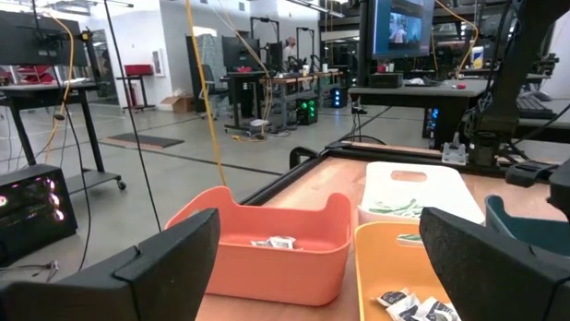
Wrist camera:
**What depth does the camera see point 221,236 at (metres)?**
~0.429 metres

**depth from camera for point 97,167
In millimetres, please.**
~2545 millimetres

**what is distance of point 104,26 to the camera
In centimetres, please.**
~443.8 centimetres

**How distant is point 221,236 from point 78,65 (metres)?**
~2.259 metres

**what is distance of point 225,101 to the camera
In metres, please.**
~4.247 metres

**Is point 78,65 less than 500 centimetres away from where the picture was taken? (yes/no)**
yes

